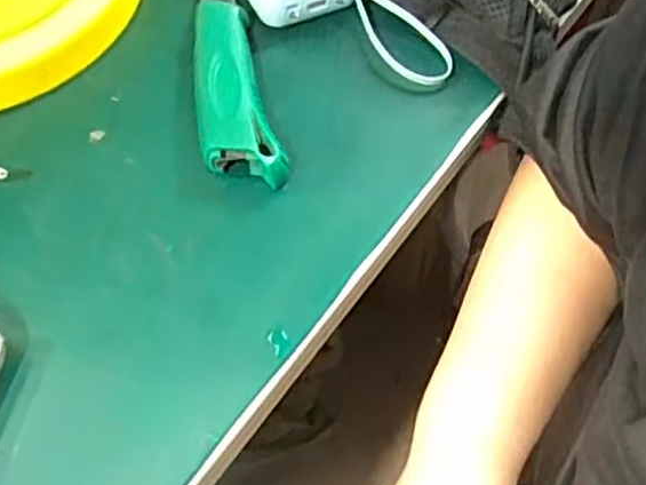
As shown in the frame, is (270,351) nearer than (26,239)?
Yes

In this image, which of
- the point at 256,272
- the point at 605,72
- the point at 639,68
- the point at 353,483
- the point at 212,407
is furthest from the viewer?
the point at 353,483

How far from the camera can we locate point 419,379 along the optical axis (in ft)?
3.618

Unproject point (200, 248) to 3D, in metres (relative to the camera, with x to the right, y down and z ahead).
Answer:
(-0.057, 0.003, 0.362)

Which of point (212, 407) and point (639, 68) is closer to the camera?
point (639, 68)

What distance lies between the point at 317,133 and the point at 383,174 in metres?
0.045

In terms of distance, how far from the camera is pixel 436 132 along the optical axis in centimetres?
39.7

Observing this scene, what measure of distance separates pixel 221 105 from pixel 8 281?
0.129 m

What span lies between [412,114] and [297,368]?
16.3 cm

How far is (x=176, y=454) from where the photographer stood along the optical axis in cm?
31.3

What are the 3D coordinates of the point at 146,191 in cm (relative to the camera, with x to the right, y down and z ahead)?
(-8.5, -2.5, 38.0)

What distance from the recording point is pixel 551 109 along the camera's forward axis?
1.141 ft

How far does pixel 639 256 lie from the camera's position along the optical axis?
0.240m

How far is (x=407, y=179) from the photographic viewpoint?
15.05 inches

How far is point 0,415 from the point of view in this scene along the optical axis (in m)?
0.326

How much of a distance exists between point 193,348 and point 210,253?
0.048 metres

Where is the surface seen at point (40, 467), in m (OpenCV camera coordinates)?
(-0.112, 0.091, 0.315)

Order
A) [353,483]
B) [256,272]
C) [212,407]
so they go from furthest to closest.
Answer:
[353,483] → [256,272] → [212,407]

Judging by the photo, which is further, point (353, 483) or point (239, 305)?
point (353, 483)

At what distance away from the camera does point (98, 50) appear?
0.429 metres

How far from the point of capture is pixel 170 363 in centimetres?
33.5

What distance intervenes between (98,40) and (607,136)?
11.52 inches

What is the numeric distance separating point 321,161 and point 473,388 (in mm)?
144
